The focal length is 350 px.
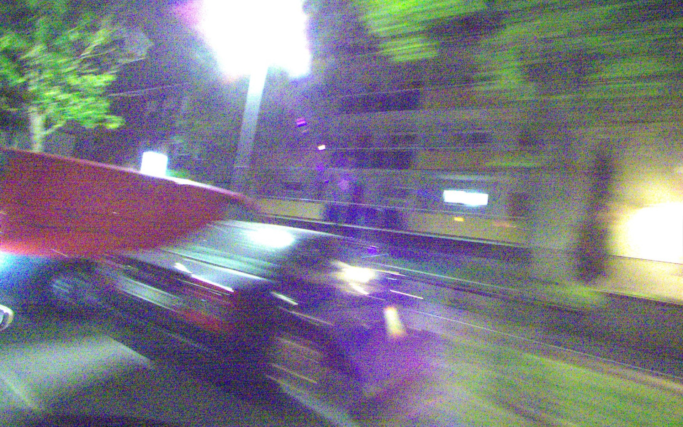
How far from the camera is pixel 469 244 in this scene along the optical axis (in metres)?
16.0

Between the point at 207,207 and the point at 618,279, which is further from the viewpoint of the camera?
the point at 618,279

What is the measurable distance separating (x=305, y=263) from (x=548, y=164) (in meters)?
2.29

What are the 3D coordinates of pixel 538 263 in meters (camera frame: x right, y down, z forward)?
(1.69, 0.34, 3.03)

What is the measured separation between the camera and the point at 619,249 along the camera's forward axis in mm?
11281

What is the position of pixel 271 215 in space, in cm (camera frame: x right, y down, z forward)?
(-415, -44, 2029)

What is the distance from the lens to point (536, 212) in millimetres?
3021

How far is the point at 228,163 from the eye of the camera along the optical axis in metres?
21.4

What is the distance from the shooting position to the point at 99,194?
170 inches

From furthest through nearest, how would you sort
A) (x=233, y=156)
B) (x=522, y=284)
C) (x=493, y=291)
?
(x=233, y=156), (x=493, y=291), (x=522, y=284)

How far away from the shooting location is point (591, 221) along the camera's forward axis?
10.5 metres

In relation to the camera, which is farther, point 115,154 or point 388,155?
point 115,154

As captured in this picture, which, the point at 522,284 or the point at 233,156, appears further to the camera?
the point at 233,156

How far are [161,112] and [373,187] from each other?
17.3 meters

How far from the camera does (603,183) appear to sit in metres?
10.5

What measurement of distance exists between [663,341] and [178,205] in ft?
31.0

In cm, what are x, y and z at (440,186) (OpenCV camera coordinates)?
(470, -166, 1687)

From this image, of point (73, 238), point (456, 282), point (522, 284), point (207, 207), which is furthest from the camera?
point (456, 282)

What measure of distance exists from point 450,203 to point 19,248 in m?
15.7

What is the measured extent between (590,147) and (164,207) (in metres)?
5.05

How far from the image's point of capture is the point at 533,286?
118 inches

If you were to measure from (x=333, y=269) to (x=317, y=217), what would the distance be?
14754 millimetres

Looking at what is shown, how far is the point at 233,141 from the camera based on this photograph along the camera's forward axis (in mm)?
15052
